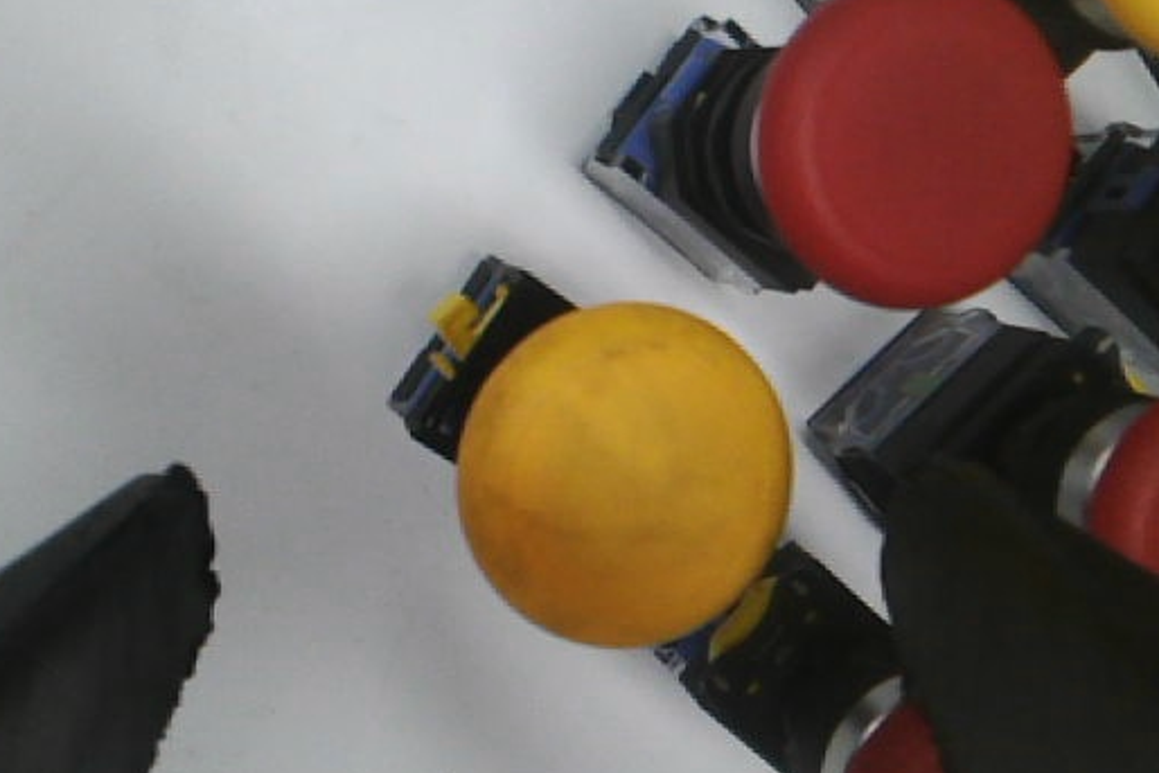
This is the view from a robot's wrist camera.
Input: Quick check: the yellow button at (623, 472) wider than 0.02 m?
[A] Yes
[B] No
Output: A
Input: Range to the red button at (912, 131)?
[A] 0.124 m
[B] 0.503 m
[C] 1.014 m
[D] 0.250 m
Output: A
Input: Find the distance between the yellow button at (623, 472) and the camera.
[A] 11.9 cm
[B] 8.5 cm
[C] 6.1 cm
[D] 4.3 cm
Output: A
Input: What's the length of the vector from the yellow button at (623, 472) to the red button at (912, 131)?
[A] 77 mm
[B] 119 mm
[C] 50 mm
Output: C
